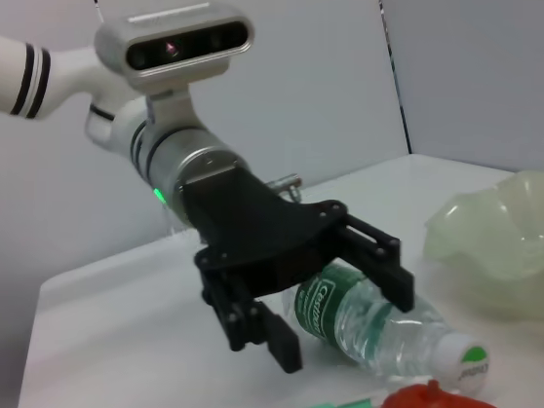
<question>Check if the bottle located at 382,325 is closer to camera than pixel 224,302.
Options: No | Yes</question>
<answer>No</answer>
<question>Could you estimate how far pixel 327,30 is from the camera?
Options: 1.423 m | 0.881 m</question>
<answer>0.881 m</answer>
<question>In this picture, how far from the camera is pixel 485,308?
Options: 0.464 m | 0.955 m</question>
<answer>0.464 m</answer>
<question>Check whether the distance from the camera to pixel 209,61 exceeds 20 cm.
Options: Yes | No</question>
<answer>Yes</answer>
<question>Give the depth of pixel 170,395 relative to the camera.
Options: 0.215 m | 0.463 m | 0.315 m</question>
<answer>0.463 m</answer>
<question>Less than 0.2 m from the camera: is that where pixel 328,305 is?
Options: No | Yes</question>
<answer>No</answer>
